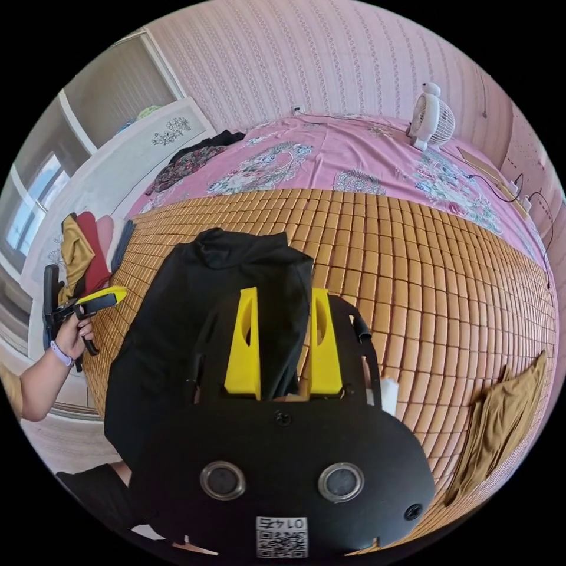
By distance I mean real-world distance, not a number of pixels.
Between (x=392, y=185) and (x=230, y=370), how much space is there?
1.532 ft

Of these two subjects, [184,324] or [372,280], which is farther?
[184,324]

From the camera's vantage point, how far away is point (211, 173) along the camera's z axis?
0.57 meters

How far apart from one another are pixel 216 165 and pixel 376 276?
2.668 feet

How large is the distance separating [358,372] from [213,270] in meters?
0.30

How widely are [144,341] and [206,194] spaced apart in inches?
19.21

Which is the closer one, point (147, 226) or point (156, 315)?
point (156, 315)

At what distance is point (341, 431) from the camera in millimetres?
39

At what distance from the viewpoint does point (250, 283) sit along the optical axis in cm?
26.5

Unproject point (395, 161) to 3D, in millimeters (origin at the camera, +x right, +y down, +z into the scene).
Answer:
(345, -387, 341)

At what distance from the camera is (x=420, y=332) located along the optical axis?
0.17 m

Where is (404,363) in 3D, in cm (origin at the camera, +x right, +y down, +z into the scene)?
(15.5, 9.6, 16.4)

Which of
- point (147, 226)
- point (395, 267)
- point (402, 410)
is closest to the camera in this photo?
point (402, 410)

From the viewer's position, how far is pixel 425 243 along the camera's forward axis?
0.731ft

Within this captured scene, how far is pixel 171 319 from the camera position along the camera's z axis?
0.912 ft

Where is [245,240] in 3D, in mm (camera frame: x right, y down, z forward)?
(-70, -89, 298)

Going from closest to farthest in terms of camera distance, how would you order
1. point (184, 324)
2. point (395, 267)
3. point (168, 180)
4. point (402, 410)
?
point (402, 410), point (395, 267), point (184, 324), point (168, 180)

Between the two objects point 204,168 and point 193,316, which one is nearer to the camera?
point 193,316

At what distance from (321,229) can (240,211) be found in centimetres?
21.4

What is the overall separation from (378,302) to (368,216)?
0.17 meters

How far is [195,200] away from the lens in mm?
483

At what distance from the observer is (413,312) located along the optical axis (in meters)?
0.19

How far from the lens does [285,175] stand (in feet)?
1.33
